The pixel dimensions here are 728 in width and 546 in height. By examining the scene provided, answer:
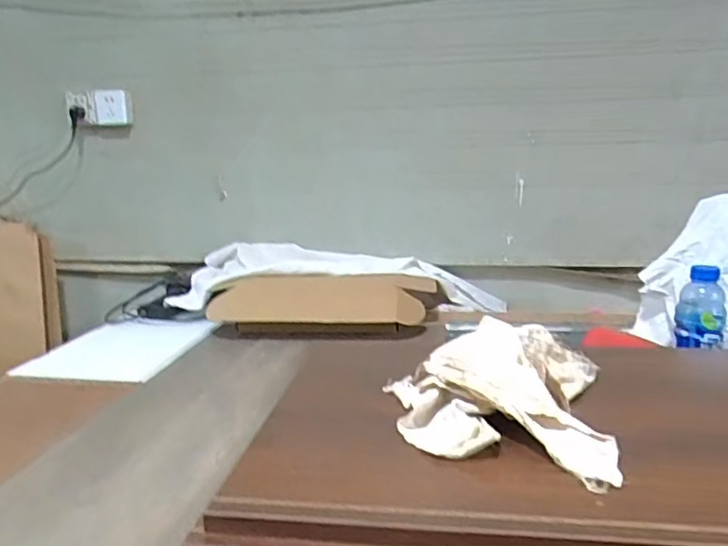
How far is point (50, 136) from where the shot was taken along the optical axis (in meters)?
1.603

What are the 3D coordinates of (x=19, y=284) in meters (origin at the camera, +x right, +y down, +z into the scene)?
(-0.938, 0.032, 1.519)

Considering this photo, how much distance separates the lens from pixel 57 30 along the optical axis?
150.9cm

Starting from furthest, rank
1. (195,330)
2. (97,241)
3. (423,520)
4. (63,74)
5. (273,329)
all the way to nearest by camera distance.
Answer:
(97,241), (63,74), (195,330), (273,329), (423,520)

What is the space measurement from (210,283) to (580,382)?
105.1cm

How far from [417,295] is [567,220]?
1.399 ft

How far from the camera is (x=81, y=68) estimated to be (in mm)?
1553

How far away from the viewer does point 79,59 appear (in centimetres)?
154.2

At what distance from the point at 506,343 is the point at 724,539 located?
0.812 ft

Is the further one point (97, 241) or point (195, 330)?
point (97, 241)

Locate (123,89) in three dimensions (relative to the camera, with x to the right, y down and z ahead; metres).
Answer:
(-0.686, -0.523, 1.592)

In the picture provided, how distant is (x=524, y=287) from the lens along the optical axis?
1396 millimetres

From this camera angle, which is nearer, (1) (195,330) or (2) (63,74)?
(1) (195,330)

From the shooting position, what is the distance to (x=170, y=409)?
0.908 m

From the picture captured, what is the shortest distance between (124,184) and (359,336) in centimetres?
97.6

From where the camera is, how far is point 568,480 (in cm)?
40.6

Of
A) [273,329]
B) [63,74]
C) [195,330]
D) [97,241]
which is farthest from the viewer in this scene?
[97,241]

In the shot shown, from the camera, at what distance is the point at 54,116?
5.194ft

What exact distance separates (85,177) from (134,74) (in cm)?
34.3

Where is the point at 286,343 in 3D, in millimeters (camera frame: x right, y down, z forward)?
(-168, 153, 1216)

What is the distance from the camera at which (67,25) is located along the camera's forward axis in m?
1.508

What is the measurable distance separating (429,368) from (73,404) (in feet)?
2.291

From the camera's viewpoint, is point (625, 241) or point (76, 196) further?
point (76, 196)
